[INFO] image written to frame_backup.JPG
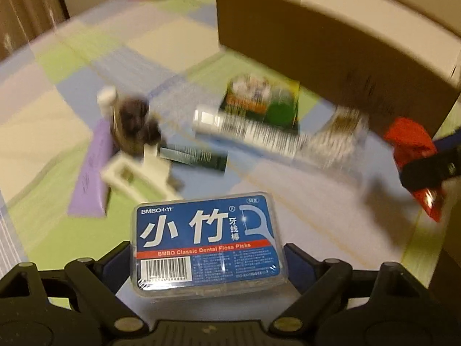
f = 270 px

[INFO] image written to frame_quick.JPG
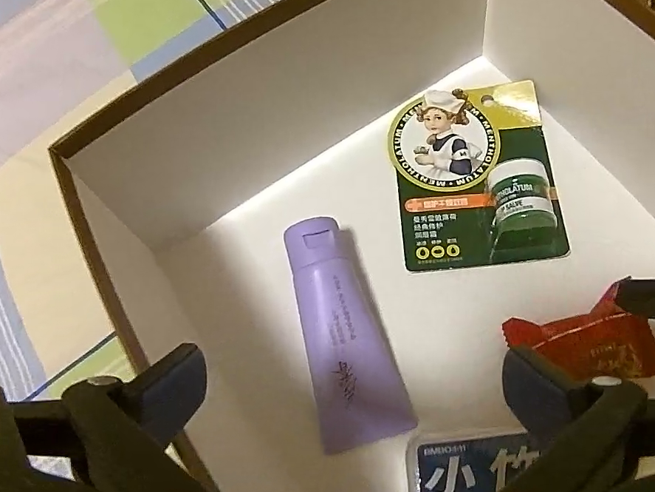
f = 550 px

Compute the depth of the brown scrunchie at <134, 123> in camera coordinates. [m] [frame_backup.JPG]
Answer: 0.257 metres
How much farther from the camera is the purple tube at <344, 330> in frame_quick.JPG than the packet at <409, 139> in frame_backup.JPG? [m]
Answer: 0.120 metres
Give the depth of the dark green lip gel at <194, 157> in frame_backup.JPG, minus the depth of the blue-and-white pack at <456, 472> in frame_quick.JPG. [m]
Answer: 0.059 metres
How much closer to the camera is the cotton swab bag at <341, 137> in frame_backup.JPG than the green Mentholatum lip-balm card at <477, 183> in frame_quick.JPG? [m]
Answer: 0.065 metres
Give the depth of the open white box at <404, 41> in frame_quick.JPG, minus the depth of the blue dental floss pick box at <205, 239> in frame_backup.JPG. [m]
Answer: 0.147 metres
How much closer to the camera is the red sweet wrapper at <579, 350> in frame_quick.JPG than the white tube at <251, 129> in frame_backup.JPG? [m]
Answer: 0.039 metres
